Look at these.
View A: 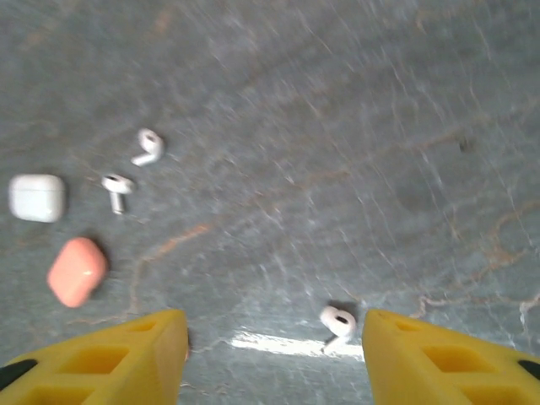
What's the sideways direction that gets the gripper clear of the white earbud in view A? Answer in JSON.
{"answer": "right"}
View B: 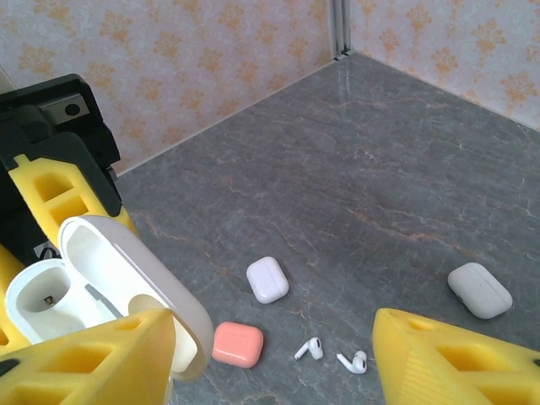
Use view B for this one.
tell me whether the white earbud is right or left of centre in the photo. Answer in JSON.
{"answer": "right"}
